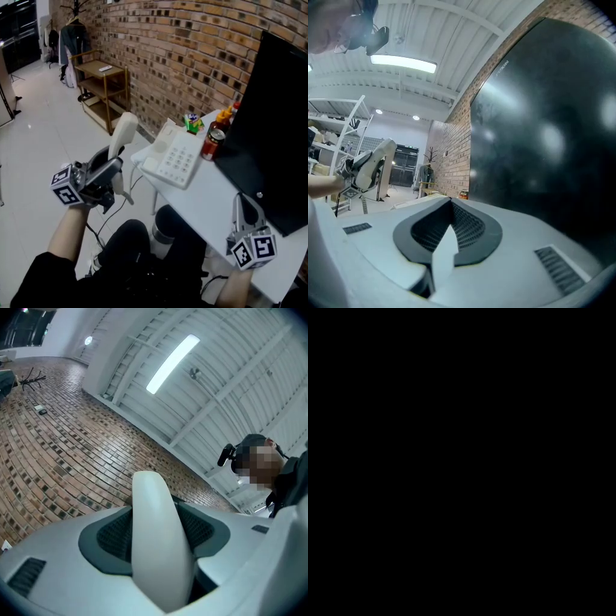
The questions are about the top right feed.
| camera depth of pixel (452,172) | 1.35 m |
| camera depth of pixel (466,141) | 1.16 m |
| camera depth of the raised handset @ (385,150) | 0.26 m |
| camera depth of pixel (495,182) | 0.18 m |
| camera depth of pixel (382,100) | 1.64 m |
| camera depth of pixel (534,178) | 0.11 m |
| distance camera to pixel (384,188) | 2.23 m |
